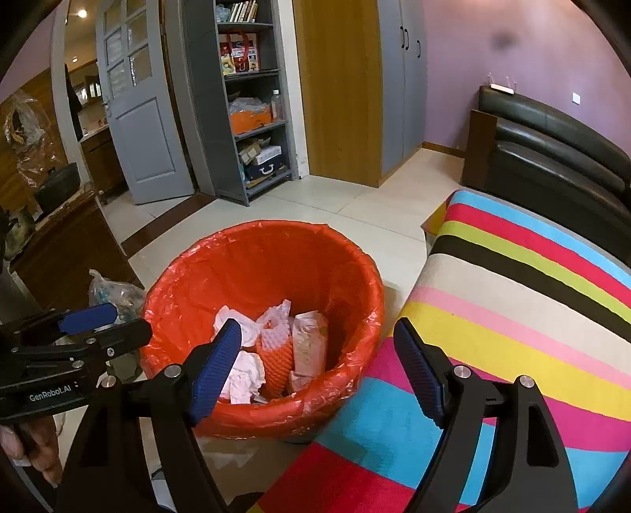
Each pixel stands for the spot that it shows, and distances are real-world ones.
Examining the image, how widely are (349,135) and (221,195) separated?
2.881ft

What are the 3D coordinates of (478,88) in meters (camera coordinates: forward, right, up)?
(1.346, 1.378, 1.479)

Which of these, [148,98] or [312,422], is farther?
[148,98]

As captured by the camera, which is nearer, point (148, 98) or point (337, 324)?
point (337, 324)

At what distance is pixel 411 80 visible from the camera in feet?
4.121

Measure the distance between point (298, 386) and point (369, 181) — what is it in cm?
127.1

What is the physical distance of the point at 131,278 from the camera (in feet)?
2.664

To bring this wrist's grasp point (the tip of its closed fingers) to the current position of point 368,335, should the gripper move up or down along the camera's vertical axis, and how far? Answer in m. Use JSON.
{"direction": "down", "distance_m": 0.025}

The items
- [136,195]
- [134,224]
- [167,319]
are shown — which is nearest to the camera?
[167,319]

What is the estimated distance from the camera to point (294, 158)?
1435 mm

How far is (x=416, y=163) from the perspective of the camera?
5.514 feet

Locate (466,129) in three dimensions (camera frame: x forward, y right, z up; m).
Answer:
(1.669, 1.353, 1.194)

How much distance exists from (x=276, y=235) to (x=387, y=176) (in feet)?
4.241

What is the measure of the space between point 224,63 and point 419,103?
4.852 ft

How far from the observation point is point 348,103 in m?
1.122

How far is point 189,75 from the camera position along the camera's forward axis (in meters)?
0.911

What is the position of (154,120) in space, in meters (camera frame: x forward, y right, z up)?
(1.177, -1.116, 0.961)

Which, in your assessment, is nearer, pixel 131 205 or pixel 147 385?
pixel 147 385

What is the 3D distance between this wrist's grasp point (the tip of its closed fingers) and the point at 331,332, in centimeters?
19.9

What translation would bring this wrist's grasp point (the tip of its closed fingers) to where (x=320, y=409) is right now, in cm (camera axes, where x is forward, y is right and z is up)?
(2.2, 0.1, -7.0)

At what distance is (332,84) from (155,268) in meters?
1.323

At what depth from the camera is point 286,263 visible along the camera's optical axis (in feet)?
1.167

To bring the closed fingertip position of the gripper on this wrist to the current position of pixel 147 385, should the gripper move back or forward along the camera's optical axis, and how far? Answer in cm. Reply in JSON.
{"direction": "back", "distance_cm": 6.6}

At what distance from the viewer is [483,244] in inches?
10.51

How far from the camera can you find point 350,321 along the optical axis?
0.262m

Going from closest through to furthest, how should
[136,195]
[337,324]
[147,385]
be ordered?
[147,385] < [337,324] < [136,195]

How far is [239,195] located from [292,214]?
1.196ft
